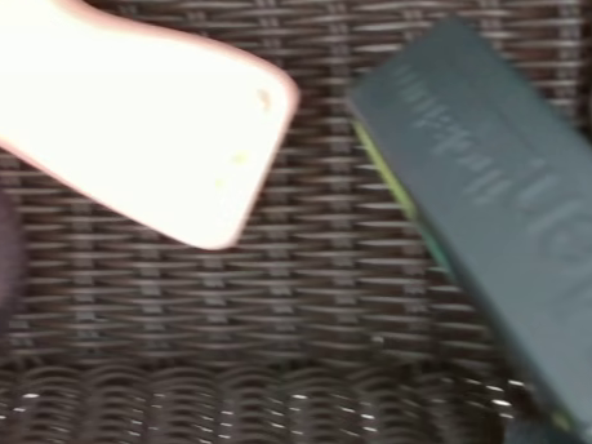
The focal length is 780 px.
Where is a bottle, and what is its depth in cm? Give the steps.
Location: (161, 123)
Endpoints: (39, 168), (108, 14)
Span in the image = sqrt((108 - 39)^2 + (168 - 14)^2) = 169 px
Real span ≈ 4.5 cm
Depth = focal length * real span / span in the image = 780 * 4.5 / 169 = 20.8 cm
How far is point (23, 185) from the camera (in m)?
0.245
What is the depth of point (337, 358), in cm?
24.4
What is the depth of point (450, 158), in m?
0.163
